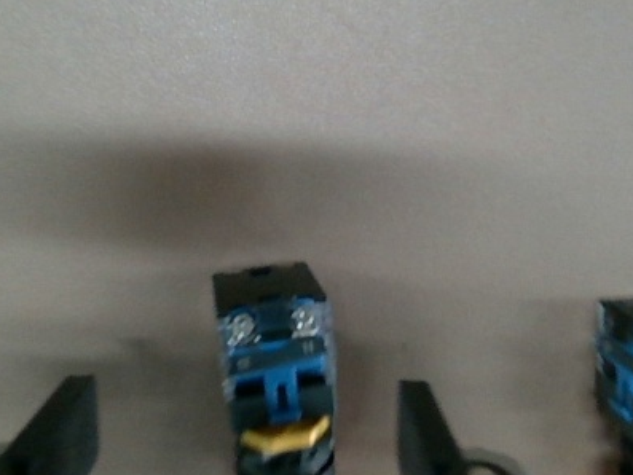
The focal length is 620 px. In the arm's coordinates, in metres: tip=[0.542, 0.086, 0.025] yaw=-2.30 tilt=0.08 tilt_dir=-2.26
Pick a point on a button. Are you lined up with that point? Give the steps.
Button: at (276, 434)
Where the gripper would land: (252, 403)
Offset right in the image ≈ 0.006 m
Offset up in the image ≈ -0.008 m
Image right, in the arm's axes = (cos(yaw), sin(yaw)) = (cos(-2.30), sin(-2.30)) = (-0.666, -0.746)
Image up, in the arm's axes = (-sin(yaw), cos(yaw)) = (0.746, -0.666)
Move = offset right * image right + offset up * image up = 0.006 * (-0.666, -0.746) + (-0.008) * (0.746, -0.666) = (-0.010, 0.001) m
Goal = tip + move = (0.542, 0.086) + (-0.010, 0.001) = (0.532, 0.087) m
Distance to move = sqrt((-0.010)^2 + 0.001^2) = 0.010 m
Lined up (within 0.02 m)? 0.010 < 0.02, so yes
